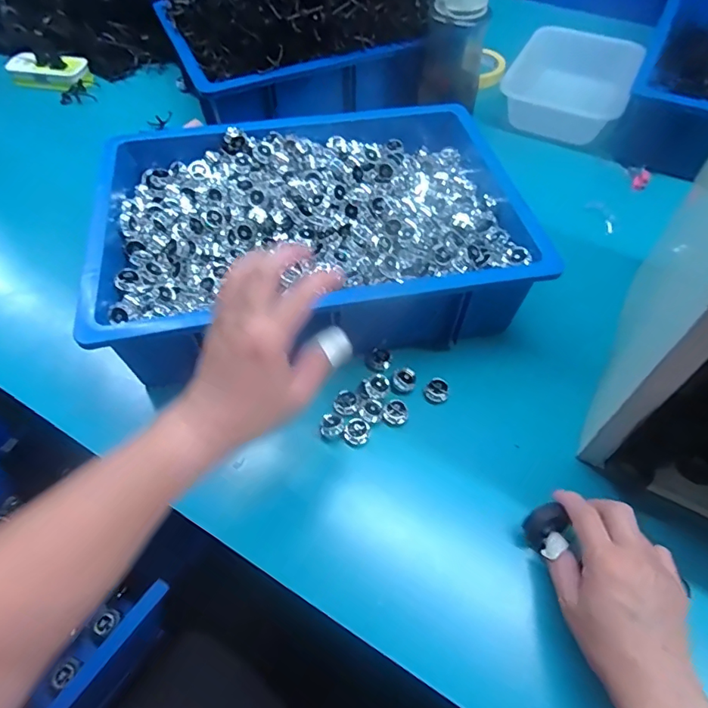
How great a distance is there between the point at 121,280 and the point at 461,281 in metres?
0.333

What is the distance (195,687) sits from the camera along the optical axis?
1.646 ft

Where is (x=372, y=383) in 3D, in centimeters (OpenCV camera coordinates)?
(1.9, 3.0, 48.4)

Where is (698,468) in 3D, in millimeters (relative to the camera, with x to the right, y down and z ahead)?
(331, 110, 463)

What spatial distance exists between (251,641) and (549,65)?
1059 mm

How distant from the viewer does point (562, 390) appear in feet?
1.708

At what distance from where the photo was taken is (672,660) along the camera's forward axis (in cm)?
31.1

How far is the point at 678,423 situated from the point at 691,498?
8.0 cm

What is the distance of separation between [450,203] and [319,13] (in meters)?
0.371

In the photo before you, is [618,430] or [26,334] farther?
[26,334]

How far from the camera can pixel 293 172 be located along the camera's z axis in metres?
0.566

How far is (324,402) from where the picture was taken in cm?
47.9

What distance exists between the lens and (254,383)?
31.9 centimetres

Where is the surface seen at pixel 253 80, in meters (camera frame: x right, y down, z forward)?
(-0.143, -0.388, 0.683)

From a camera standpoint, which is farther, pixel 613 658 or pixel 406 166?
pixel 406 166

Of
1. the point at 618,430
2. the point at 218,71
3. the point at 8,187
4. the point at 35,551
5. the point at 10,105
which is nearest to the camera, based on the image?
the point at 35,551

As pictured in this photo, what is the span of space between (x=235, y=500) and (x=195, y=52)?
25.76 inches

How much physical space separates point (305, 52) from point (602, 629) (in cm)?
78.1

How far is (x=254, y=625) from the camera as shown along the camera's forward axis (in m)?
0.534

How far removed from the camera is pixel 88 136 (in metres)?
0.856

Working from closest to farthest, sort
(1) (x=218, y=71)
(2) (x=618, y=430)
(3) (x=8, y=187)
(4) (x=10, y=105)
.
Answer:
(2) (x=618, y=430) < (1) (x=218, y=71) < (3) (x=8, y=187) < (4) (x=10, y=105)

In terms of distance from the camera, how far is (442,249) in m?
0.544

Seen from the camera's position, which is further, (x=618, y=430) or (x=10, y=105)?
(x=10, y=105)
